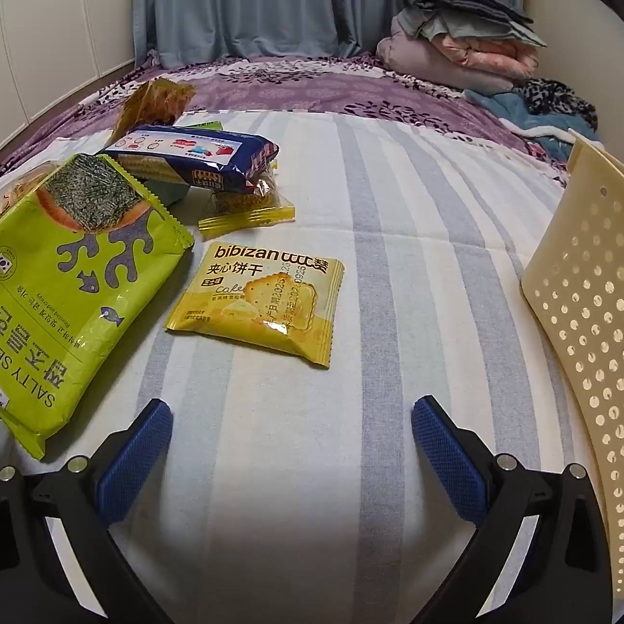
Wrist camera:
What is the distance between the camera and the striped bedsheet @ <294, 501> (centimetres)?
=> 8.9 cm
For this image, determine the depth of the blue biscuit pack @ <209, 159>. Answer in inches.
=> 5.4 in
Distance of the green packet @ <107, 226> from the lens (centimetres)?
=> 11.2 cm
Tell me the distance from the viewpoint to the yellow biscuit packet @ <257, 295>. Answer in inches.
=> 5.0 in
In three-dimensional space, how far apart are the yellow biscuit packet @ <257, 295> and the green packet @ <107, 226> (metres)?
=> 0.078 m
